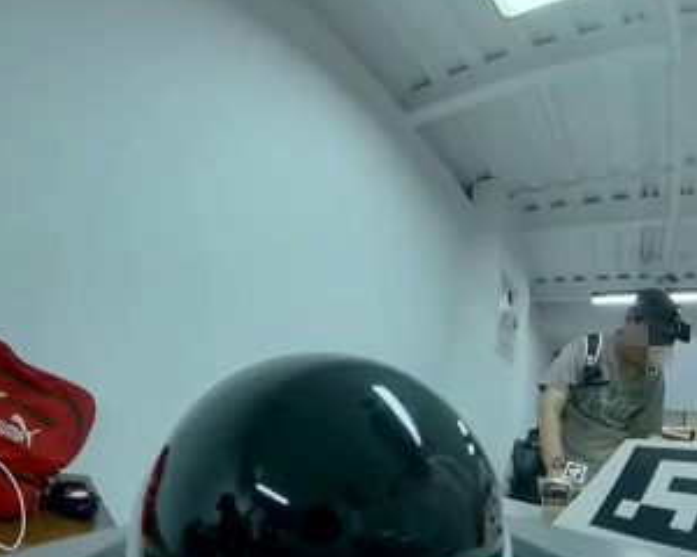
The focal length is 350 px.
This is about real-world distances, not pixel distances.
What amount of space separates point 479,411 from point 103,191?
2.430 meters

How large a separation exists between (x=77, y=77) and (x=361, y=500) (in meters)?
1.237

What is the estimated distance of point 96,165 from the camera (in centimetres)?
82.5

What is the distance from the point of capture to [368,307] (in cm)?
165.6

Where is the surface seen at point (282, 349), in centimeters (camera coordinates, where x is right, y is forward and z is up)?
(-23.8, 123.5, -25.3)

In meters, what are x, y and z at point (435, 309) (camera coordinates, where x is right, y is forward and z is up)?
(0.539, 2.172, -0.184)

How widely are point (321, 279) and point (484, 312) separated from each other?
1519 mm

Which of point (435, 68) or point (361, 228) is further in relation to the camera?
point (435, 68)

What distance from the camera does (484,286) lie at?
8.461ft

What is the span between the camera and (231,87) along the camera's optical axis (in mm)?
1228

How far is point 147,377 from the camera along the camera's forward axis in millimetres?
846

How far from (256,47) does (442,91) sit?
48.63 inches

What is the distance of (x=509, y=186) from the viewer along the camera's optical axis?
3.075 meters

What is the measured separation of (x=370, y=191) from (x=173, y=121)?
1021 millimetres

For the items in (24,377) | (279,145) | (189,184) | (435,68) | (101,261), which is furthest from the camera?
(435,68)

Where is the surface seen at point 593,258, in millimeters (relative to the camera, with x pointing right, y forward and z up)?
(2818, 3791, 326)

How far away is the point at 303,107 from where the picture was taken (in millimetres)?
1515

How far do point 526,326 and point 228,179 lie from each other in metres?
2.920

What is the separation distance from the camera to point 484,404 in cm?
230.7

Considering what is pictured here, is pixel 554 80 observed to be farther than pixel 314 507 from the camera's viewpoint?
Yes

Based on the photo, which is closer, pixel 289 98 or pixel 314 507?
pixel 314 507

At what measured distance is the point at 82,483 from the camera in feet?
1.622

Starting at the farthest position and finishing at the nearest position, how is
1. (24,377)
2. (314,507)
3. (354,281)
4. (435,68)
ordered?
1. (435,68)
2. (354,281)
3. (24,377)
4. (314,507)
